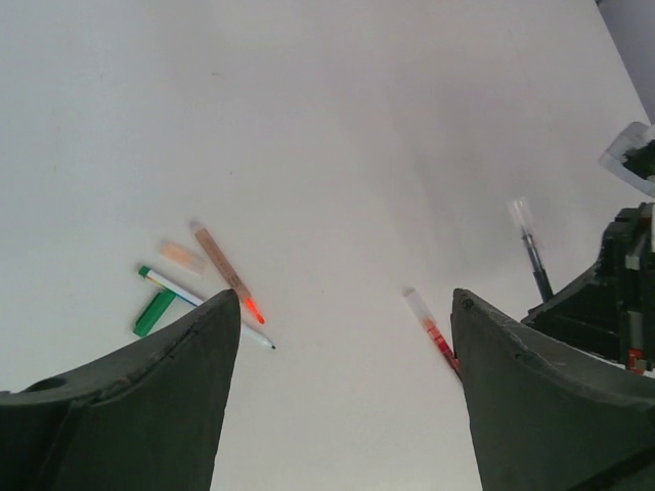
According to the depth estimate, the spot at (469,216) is 19.8 inches from the camera.
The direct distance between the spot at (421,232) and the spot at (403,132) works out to 4.9 inches.
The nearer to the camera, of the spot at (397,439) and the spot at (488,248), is the spot at (397,439).
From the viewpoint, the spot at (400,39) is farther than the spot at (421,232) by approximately 3.4 inches.
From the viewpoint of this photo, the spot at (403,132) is 20.3 inches away.
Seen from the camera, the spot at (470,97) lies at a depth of 22.2 inches.
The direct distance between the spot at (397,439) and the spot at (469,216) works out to 10.1 inches.
